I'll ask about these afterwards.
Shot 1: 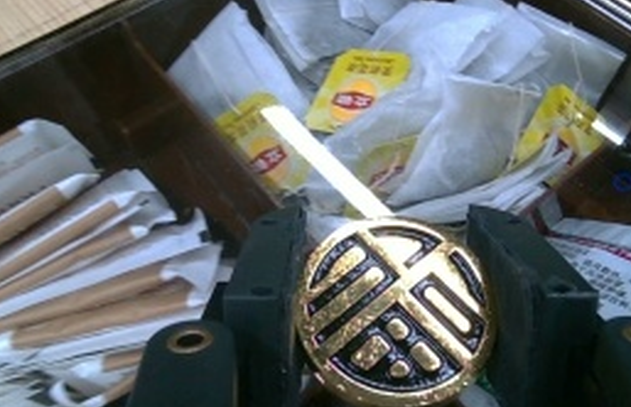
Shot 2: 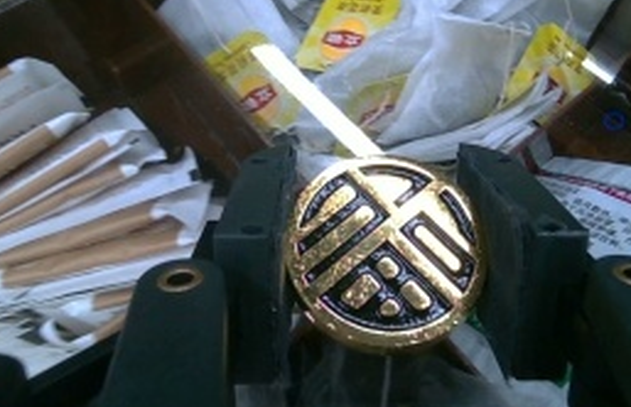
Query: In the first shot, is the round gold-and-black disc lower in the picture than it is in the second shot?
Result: yes
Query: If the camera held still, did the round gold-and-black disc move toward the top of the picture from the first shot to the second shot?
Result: yes
